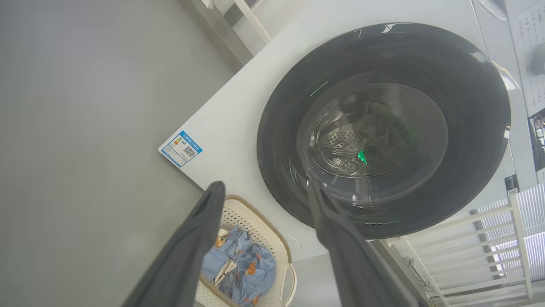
Prompt: How much distance separates the camera from the spot at <493, 147>?
a: 51.5 centimetres
b: 36.6 centimetres
Response: b: 36.6 centimetres

Prompt: Camera-to-spot at <86, 77> range?
a: 51.3 centimetres
b: 36.1 centimetres
c: 25.4 centimetres
Response: a: 51.3 centimetres

Prompt: Tell me the distance from the viewpoint to the spot at <432, 233>.
a: 156.9 centimetres
b: 302.8 centimetres
c: 584.3 centimetres
d: 81.3 centimetres
Response: a: 156.9 centimetres

